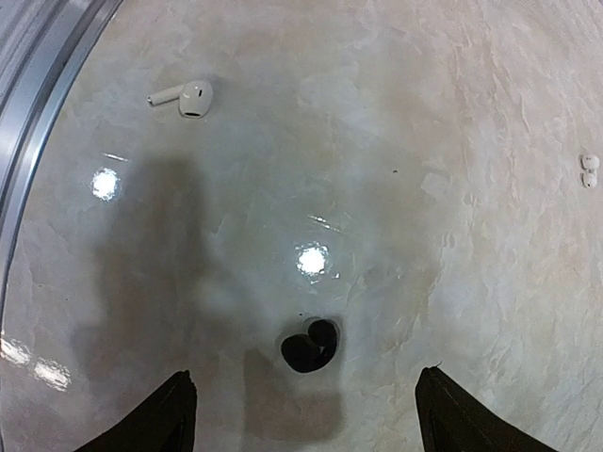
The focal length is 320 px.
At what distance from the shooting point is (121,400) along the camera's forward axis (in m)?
0.126

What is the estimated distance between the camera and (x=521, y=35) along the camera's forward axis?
0.186 metres

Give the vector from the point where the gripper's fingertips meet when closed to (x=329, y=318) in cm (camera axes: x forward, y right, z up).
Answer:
(5.4, 1.1, 0.8)

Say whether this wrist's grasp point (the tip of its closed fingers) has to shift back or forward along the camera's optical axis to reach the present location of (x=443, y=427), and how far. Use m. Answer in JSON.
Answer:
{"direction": "back", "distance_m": 0.021}

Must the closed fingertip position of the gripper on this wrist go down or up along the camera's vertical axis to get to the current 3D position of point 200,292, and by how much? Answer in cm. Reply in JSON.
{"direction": "up", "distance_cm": 2.2}

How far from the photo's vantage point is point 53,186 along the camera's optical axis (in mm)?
125

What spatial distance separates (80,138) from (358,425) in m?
0.205

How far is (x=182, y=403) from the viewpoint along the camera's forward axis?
0.269ft

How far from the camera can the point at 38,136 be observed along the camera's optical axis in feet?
0.404

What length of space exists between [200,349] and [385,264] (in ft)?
0.320

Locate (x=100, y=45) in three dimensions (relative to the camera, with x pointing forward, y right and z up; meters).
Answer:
(0.130, -0.109, 0.096)

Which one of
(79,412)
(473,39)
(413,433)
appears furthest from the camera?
(473,39)

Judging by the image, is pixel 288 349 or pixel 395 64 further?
pixel 395 64

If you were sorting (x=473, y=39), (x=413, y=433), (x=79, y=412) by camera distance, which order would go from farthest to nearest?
(x=473, y=39)
(x=413, y=433)
(x=79, y=412)

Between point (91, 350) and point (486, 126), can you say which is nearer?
point (91, 350)

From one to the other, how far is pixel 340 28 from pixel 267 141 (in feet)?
0.264

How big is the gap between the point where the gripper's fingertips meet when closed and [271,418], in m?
0.066

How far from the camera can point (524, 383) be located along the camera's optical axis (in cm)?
17.1

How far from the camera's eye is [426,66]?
6.47 inches

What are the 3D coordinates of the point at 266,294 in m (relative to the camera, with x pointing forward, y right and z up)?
(0.142, -0.016, -0.031)

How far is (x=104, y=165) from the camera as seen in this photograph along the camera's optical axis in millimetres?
130

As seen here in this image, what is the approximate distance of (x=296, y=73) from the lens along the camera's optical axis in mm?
149

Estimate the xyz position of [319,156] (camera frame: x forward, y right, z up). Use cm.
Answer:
(15.0, 0.8, 3.2)

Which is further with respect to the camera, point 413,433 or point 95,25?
point 413,433

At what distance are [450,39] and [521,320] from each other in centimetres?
19.0

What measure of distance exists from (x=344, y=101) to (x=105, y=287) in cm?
14.7

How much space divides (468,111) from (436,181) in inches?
2.12
